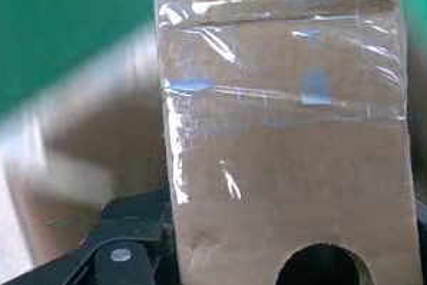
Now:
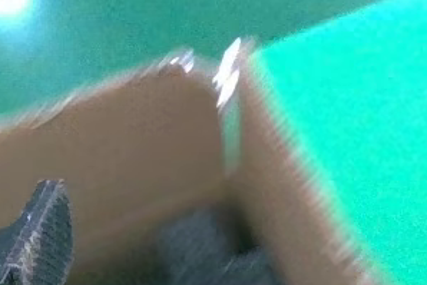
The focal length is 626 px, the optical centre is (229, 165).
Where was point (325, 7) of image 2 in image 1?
out of view
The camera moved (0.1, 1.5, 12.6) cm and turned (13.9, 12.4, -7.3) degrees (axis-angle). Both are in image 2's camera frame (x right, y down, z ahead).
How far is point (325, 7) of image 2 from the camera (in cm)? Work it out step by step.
Same point in image 1: out of view, so can't triangulate
Depth by eye ~ 51.8 cm
